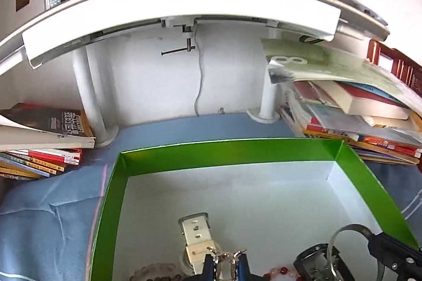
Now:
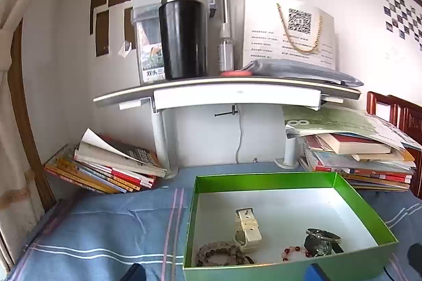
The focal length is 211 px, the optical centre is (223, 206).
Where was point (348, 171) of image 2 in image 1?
[355, 138]
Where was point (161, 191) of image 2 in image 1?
[88, 171]
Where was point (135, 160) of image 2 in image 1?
[53, 134]
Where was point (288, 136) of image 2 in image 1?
[273, 78]
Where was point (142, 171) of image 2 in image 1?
[64, 146]
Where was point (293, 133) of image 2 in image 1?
[281, 76]
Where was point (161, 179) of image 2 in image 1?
[91, 149]
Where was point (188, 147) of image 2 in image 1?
[131, 99]
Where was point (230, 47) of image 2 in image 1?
out of view
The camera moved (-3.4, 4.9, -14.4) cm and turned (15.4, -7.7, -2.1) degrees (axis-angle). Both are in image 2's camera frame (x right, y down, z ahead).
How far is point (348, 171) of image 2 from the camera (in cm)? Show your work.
Same point in image 1: (355, 138)
Lens distortion: too large to triangulate
Depth by eye ≈ 38.9 cm
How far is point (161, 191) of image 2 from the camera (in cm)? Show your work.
Same point in image 1: (88, 171)
Lens distortion: too large to triangulate
Depth by eye ≈ 45.0 cm
